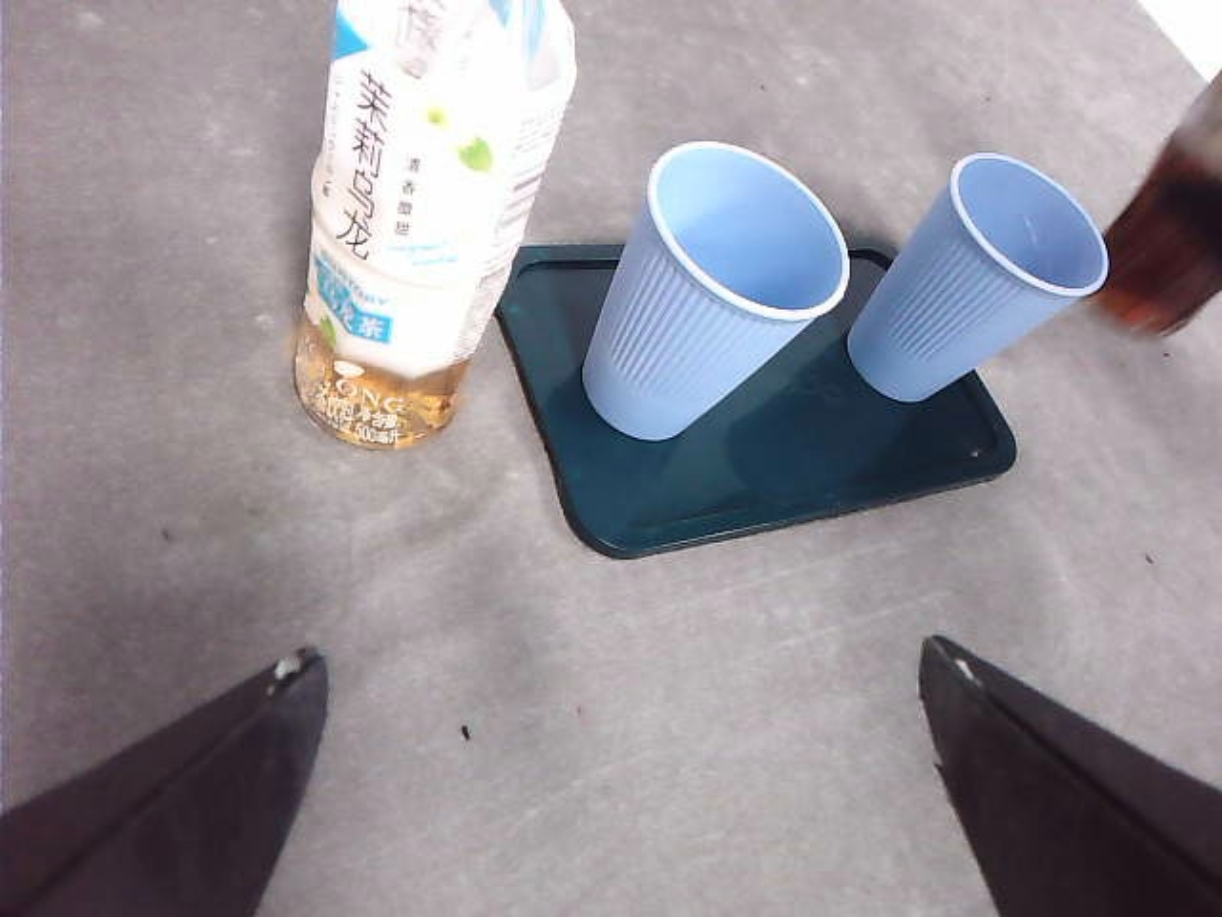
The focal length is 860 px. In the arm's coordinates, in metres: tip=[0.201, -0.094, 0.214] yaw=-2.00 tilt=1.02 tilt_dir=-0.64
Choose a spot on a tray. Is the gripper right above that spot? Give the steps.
Tray: at (804, 444)
Going straight down, the gripper lands at: (431, 902)
Error right in the picture ~ 0.153 m
Error up in the picture ~ 0.206 m
Picture right, in the arm's axes = (cos(yaw), sin(yaw)) = (cos(-2.00), sin(-2.00)) = (-0.416, -0.909)
Picture up, in the arm's axes = (-sin(yaw), cos(yaw)) = (0.909, -0.416)
Move = error right * picture right + error up * picture up = 0.153 * (-0.416, -0.909) + 0.206 * (0.909, -0.416) = (0.124, -0.225) m
Goal = tip + move = (0.201, -0.094) + (0.124, -0.225) = (0.325, -0.319) m
Distance to move = sqrt(0.124**2 + (-0.225)**2) = 0.257 m
Lined up (within 0.02 m)? 0.257 >= 0.02, so no
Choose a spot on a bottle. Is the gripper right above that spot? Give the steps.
Bottle: at (447, 90)
Going straight down, the gripper lands at: (431, 902)
Error right in the picture ~ -0.041 m
Error up in the picture ~ 0.146 m
Picture right, in the arm's axes = (cos(yaw), sin(yaw)) = (cos(-2.00), sin(-2.00)) = (-0.416, -0.909)
Picture up, in the arm's axes = (-sin(yaw), cos(yaw)) = (0.909, -0.416)
Move = error right * picture right + error up * picture up = -0.041 * (-0.416, -0.909) + 0.146 * (0.909, -0.416) = (0.150, -0.023) m
Goal = tip + move = (0.201, -0.094) + (0.150, -0.023) = (0.351, -0.117) m
Distance to move = sqrt(0.150**2 + (-0.023)**2) = 0.152 m
Lined up (within 0.02 m)? 0.152 >= 0.02, so no
